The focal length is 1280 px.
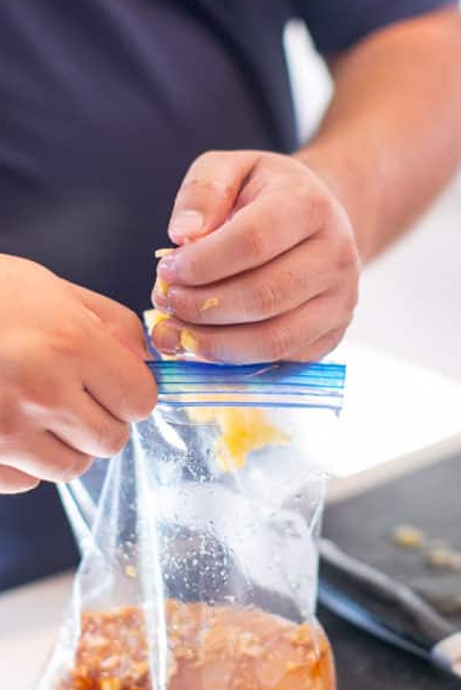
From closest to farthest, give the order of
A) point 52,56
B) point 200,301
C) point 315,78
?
1. point 200,301
2. point 52,56
3. point 315,78

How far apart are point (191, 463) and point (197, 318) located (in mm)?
98

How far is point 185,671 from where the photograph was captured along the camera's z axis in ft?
2.45

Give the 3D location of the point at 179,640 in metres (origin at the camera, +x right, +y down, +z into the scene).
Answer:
(-0.03, 0.17, 0.75)

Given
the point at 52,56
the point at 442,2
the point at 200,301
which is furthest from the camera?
the point at 442,2

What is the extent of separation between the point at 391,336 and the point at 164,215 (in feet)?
6.24

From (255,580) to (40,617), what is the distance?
0.21 meters

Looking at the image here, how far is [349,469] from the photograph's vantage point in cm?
109

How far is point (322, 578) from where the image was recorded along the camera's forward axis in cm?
89

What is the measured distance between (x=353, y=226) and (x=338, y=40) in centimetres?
27

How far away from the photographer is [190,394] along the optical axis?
69cm

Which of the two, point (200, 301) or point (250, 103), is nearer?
point (200, 301)

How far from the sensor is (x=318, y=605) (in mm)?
887

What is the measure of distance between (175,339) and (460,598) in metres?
0.32

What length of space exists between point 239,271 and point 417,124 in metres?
0.38

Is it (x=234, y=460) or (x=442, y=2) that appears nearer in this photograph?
(x=234, y=460)

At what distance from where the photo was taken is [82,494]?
0.77 m

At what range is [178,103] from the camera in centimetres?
95

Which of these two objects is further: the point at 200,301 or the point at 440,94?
the point at 440,94

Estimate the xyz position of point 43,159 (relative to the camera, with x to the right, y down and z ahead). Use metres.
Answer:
(-0.13, -0.13, 0.89)

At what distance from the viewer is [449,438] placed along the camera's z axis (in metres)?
1.09

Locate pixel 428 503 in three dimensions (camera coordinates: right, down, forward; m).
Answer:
(0.15, 0.12, 1.00)

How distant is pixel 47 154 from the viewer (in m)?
0.89
